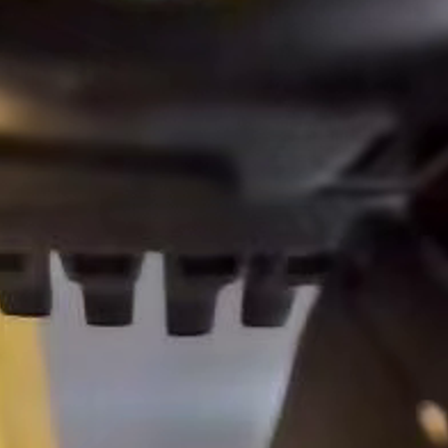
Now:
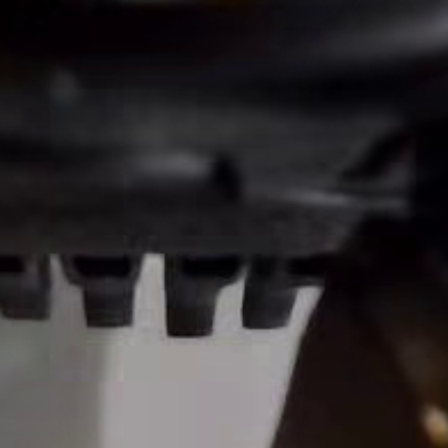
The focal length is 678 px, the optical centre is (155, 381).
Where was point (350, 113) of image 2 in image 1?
on the gripper
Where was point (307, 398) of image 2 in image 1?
on the gripper
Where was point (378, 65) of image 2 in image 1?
on the gripper
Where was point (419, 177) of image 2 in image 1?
on the gripper
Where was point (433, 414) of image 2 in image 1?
on the gripper
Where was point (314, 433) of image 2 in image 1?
on the gripper
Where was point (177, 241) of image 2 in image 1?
on the gripper
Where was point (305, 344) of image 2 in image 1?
on the gripper
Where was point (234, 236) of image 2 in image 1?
on the gripper
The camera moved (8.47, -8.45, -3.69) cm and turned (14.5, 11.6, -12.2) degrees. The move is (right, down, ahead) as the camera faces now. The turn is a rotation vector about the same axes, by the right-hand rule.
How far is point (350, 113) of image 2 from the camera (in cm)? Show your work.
Same point in image 1: it moves with the camera, so can't triangulate
Estimated depth ≈ 4.5 cm
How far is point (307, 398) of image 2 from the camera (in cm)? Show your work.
Same point in image 1: it moves with the camera, so can't triangulate
Estimated depth ≈ 6.3 cm
